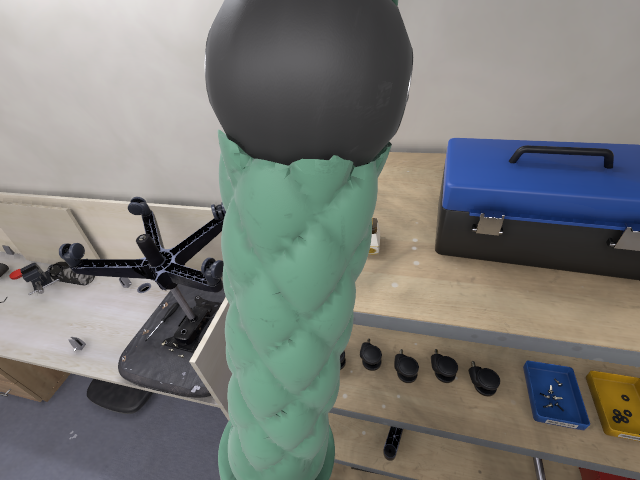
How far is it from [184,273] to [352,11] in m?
1.20

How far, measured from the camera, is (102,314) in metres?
1.70

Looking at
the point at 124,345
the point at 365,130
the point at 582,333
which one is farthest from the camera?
the point at 124,345

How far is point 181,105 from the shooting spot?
1220 mm

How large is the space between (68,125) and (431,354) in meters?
1.65

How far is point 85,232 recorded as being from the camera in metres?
1.81

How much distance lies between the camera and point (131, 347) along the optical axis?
1464 mm

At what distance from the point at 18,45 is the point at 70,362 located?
1265mm

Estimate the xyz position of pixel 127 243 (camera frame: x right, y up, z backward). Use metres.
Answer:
(-1.003, -0.018, -1.784)

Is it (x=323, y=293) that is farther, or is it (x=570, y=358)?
(x=570, y=358)

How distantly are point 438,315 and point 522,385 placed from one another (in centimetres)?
56.8

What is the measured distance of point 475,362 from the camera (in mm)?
1041

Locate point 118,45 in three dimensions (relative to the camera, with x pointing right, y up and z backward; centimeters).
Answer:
(-66.4, 64.1, -112.9)

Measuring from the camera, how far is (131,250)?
181.7 cm

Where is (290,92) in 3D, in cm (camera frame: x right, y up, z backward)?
(-1.3, 6.6, -15.3)

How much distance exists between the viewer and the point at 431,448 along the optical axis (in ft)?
4.22

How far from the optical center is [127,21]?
3.511 feet

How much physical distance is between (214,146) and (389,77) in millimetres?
1250

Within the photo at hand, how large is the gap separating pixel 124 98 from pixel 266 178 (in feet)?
4.49

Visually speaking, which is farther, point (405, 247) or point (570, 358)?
point (570, 358)

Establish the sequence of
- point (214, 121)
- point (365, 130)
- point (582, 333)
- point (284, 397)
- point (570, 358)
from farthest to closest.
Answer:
point (214, 121) → point (570, 358) → point (582, 333) → point (284, 397) → point (365, 130)

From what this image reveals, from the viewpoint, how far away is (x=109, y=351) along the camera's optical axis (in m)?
1.53

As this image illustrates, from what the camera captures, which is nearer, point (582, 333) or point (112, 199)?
point (582, 333)
